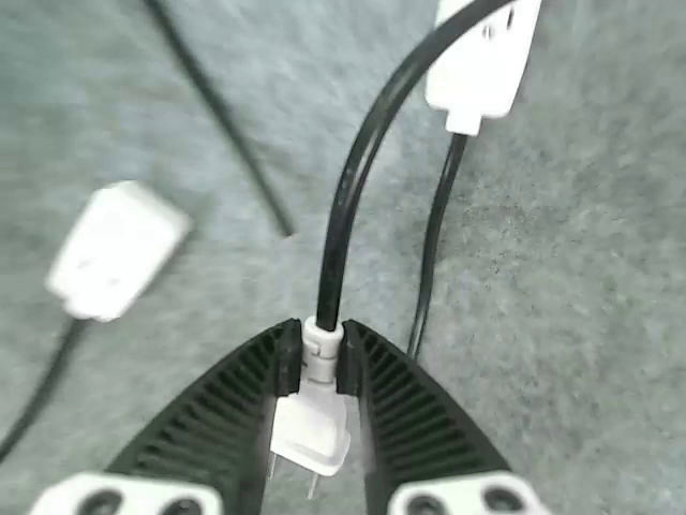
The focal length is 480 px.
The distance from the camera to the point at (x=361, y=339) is 5 inches.
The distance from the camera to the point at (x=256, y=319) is 8 inches.
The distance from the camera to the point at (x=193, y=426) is 3 inches.
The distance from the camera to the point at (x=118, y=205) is 7 inches.
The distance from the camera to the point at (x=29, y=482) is 9 inches.
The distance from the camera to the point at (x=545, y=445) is 9 inches.
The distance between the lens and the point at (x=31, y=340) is 8 inches.
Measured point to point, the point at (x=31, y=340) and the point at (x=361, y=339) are 7 inches apart.
